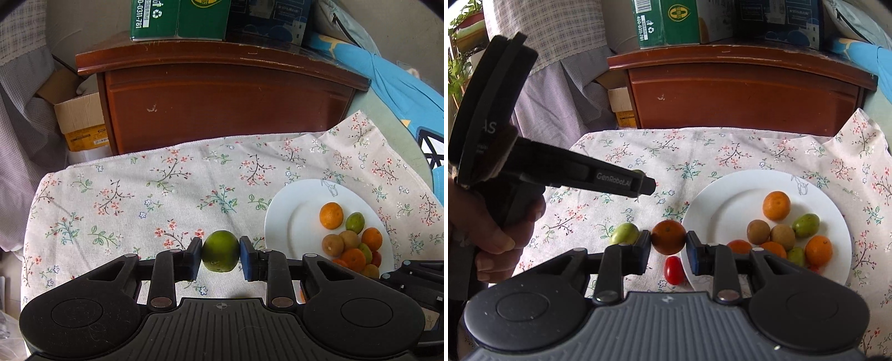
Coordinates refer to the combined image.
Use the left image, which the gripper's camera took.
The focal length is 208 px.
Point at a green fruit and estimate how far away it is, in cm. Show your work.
Location: (220, 251)
Opposite edges: (220, 230), (220, 272)
Size in pixels = 272 - 230 = 42 px
Real size ≈ 3.0 cm
Distance = focal length · real size / size in pixels = 208 · 3.0 / 42 = 14.9 cm
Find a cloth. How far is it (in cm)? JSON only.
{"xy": [125, 200], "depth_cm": 24.1}
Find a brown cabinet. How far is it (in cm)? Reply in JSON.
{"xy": [222, 102], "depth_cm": 28.5}
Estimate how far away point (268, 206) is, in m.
0.244
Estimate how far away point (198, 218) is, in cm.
23.7
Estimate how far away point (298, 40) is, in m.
0.382
